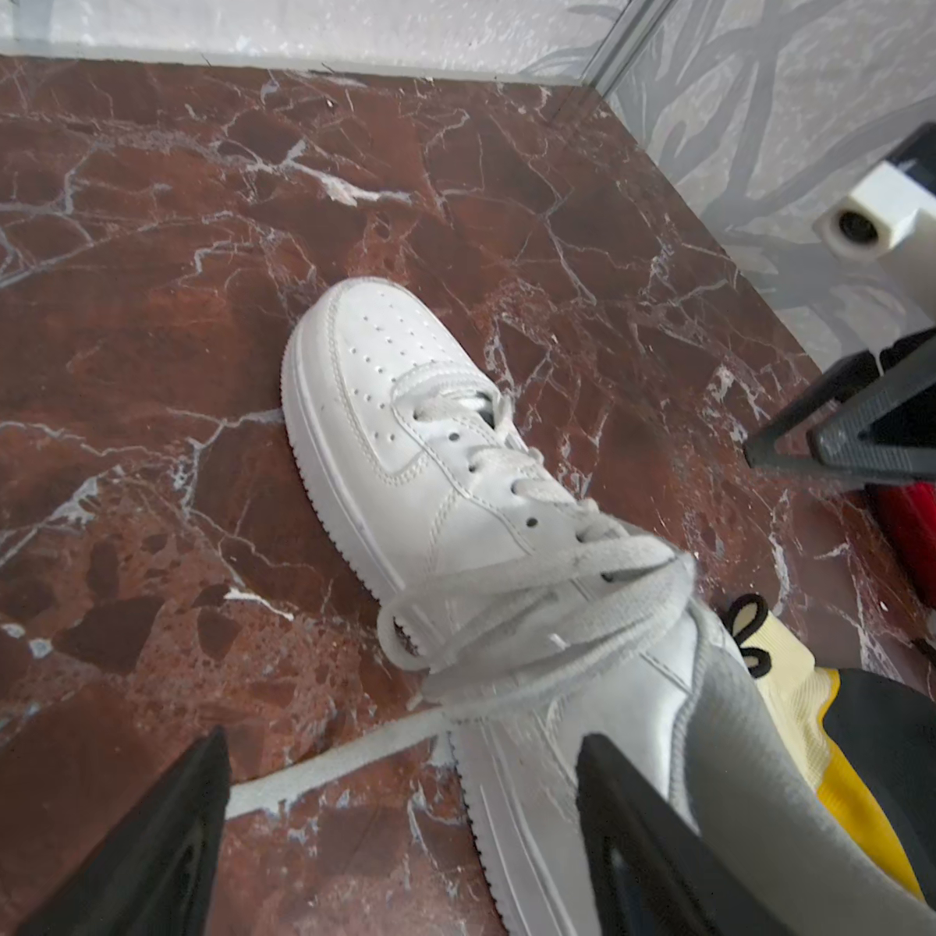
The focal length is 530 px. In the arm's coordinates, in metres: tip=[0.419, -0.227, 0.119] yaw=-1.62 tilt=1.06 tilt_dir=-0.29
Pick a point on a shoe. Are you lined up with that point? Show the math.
Shoe: at (562, 632)
Spot straight below the gripper: (268, 789)
Offset right in the picture ≈ 0.056 m
Offset up in the picture ≈ 0.033 m
Picture right, in the arm's axes = (cos(yaw), sin(yaw)) = (cos(-1.62), sin(-1.62)) = (-0.049, -0.999)
Picture up, in the arm's axes = (-sin(yaw), cos(yaw)) = (0.999, -0.049)
Move = offset right × picture right + offset up × picture up = 0.056 × (-0.049, -0.999) + 0.033 × (0.999, -0.049) = (0.030, -0.058) m
Goal = tip + move = (0.419, -0.227) + (0.030, -0.058) = (0.449, -0.285) m
Distance to move = √(0.030² + (-0.058)²) = 0.065 m
Lined up (within 0.02 m)? 0.065 ≥ 0.02, so no
